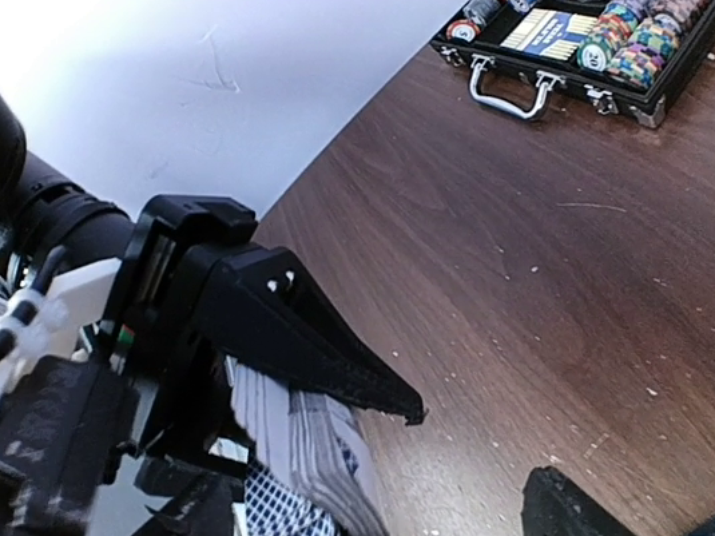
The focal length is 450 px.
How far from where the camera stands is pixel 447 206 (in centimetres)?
39.0

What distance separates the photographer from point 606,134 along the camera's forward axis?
308 millimetres

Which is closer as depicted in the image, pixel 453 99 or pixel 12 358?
pixel 12 358

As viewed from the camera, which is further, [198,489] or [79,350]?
[79,350]

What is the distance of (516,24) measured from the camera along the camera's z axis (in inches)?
16.12

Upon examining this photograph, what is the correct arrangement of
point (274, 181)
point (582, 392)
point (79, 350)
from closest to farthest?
point (79, 350)
point (582, 392)
point (274, 181)

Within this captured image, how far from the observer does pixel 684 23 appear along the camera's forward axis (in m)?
0.252

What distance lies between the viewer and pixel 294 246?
0.527 meters

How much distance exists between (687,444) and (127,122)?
2.187 ft

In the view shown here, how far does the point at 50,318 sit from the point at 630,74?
1.156 feet

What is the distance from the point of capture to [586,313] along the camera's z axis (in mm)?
263

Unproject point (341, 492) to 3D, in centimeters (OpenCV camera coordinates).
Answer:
(-0.4, 5.0, 9.3)

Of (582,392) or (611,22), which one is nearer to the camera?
(582,392)

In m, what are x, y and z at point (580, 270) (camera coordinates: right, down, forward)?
(0.148, 0.003, 0.278)

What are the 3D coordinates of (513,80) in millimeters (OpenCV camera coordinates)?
(153, -183, 401)

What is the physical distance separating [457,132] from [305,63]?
26.1cm

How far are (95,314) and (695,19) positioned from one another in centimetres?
42.6

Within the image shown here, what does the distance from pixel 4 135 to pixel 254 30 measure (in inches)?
19.42

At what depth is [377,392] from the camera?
0.135 metres

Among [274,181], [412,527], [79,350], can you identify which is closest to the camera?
[79,350]

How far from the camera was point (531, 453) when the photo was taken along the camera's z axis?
0.805 ft

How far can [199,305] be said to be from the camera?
0.387ft
